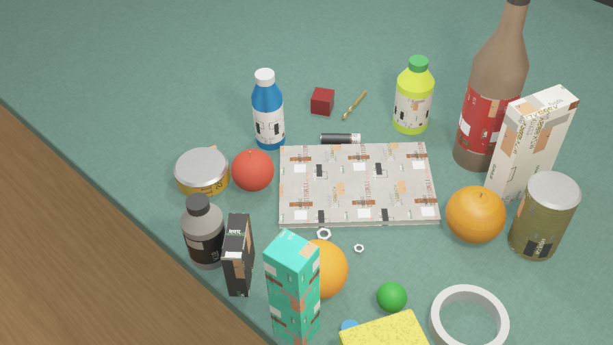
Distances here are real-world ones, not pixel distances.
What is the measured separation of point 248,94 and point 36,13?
553mm

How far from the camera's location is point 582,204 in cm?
88.8

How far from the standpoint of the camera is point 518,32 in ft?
2.531

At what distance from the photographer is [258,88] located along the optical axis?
90.1 cm

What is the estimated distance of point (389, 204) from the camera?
2.892 ft

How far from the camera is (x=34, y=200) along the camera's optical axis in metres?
1.755

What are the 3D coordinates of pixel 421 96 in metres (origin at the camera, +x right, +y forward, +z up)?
(0.181, 0.936, 0.120)

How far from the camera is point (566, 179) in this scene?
2.495 ft

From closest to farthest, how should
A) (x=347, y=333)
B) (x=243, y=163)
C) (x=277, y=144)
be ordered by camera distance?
1. (x=347, y=333)
2. (x=243, y=163)
3. (x=277, y=144)

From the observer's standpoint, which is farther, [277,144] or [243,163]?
[277,144]

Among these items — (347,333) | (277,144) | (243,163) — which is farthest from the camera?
(277,144)

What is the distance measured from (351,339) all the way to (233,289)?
174 mm

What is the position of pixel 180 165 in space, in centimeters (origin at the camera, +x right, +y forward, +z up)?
(-19.5, 91.4, 1.1)

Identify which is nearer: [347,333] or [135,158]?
[347,333]

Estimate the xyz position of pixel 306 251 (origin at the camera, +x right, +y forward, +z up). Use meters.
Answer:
(0.000, 0.628, -0.084)

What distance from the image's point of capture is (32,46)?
1.194 meters

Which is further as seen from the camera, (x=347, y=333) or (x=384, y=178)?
(x=384, y=178)

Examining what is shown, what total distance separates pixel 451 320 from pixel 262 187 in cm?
33.2

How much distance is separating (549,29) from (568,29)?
39 mm

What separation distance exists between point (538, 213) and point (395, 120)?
1.047 feet

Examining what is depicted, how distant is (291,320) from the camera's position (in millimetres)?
699

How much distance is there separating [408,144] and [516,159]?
197 mm

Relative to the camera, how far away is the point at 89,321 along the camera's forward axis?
148.1cm
